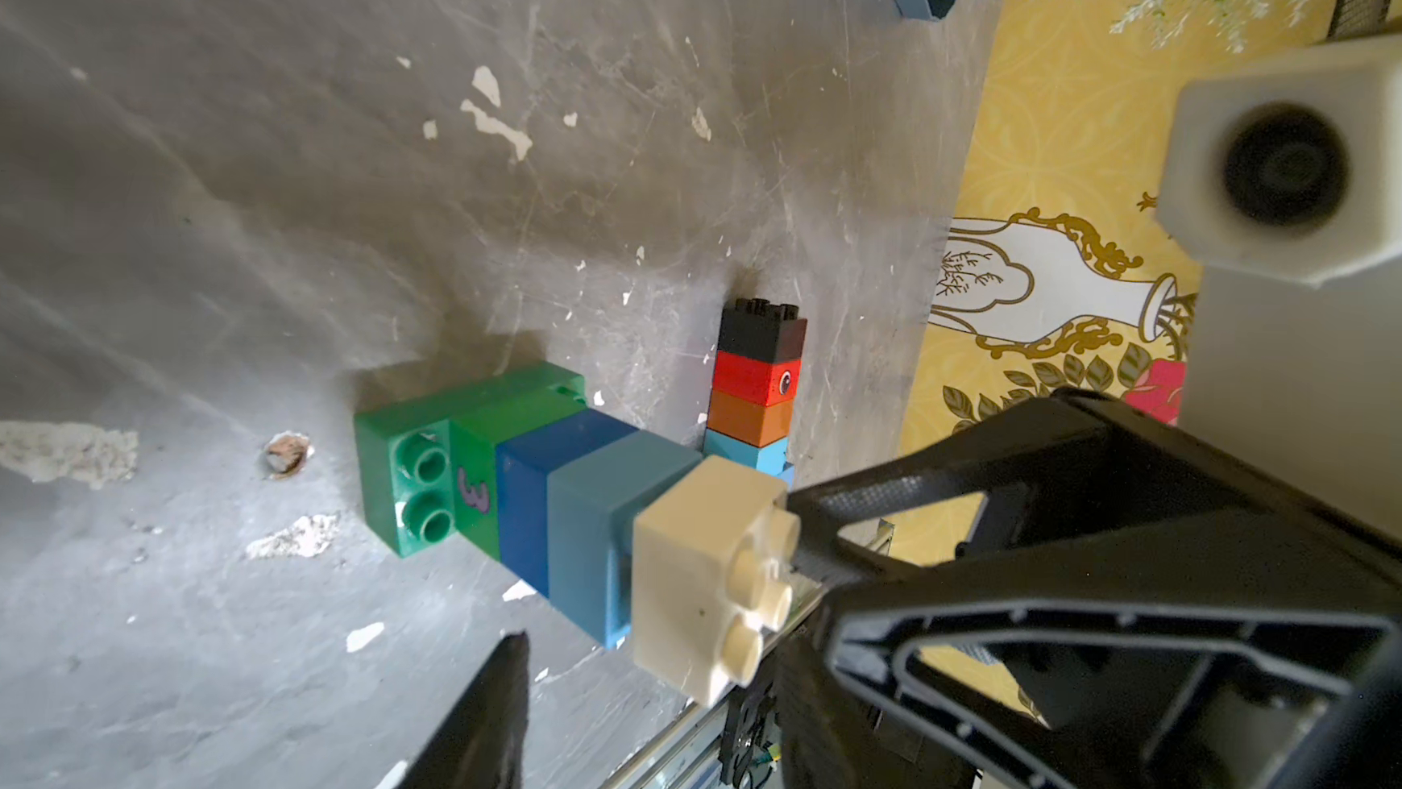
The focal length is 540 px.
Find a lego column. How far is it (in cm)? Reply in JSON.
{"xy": [763, 330], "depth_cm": 25.2}
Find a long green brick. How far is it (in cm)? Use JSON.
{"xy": [408, 474], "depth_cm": 13.0}
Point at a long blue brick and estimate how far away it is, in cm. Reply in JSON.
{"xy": [542, 450], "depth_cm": 12.6}
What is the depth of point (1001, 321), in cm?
63.3
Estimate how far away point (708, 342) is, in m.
0.262
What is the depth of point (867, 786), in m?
0.063
